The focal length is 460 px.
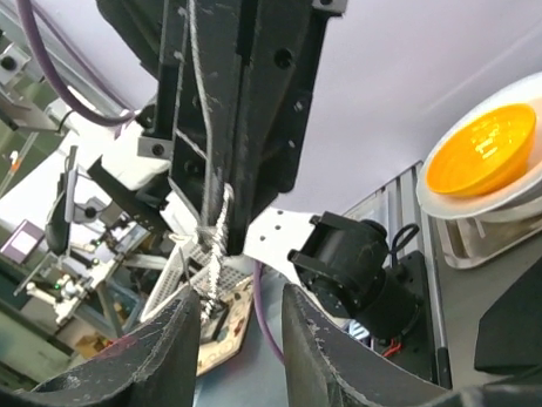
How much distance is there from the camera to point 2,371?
4.55 m

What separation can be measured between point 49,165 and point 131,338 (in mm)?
3967

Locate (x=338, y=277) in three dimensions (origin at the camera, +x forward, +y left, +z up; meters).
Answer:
(0.427, -0.062, -0.069)

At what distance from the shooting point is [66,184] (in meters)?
0.73

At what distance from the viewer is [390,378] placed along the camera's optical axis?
2.98 inches

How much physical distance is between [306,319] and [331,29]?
0.61 meters

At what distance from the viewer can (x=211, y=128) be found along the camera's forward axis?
163 millimetres

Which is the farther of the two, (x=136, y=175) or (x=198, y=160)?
(x=136, y=175)

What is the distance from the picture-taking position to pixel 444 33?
62.3 centimetres

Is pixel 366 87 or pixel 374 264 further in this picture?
pixel 366 87

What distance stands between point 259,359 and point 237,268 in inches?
9.93

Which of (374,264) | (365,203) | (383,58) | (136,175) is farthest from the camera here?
(365,203)

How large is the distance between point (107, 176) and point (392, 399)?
51.2 centimetres

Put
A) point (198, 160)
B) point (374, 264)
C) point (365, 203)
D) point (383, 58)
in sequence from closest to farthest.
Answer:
1. point (198, 160)
2. point (374, 264)
3. point (383, 58)
4. point (365, 203)

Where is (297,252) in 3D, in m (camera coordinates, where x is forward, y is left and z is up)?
(0.456, -0.026, -0.049)

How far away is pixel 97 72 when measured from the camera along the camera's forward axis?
75.3 cm

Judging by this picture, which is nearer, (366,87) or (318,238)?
(318,238)

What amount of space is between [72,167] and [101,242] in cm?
232.7

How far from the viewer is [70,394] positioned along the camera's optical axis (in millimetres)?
63

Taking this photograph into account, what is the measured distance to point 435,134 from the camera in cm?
70.5

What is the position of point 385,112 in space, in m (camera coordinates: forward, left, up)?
(0.702, -0.171, 0.136)

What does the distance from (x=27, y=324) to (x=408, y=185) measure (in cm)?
484.3

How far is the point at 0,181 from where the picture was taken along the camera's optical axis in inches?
160.24
